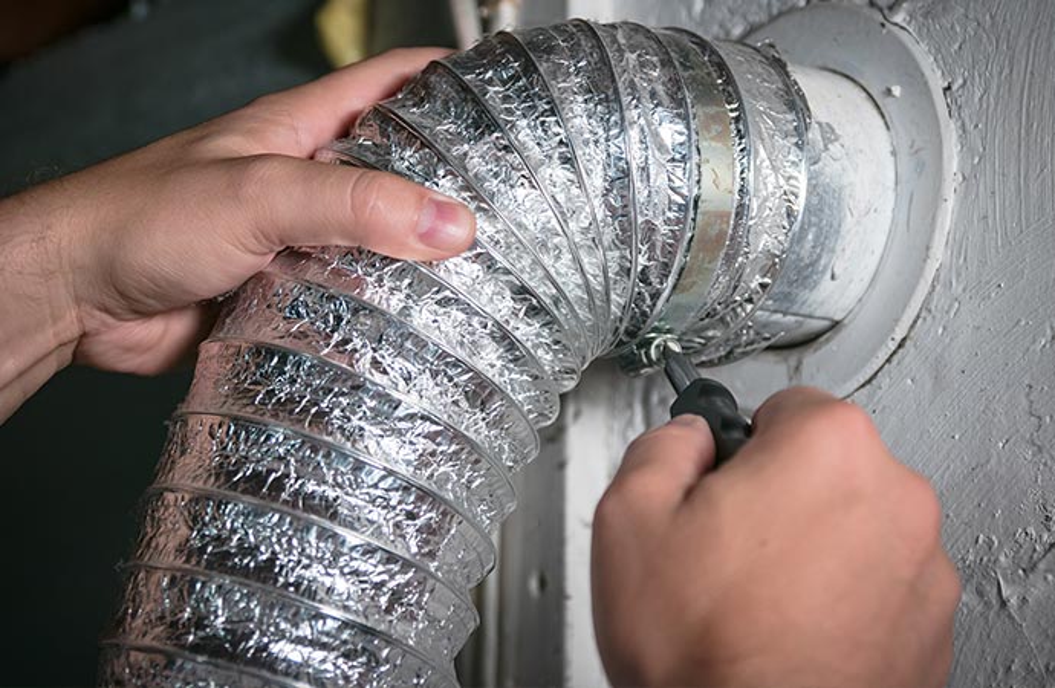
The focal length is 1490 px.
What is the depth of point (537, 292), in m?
0.455
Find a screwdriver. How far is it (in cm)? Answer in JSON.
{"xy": [705, 402], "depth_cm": 45.8}
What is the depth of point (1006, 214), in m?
0.485
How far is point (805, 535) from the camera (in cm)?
39.8
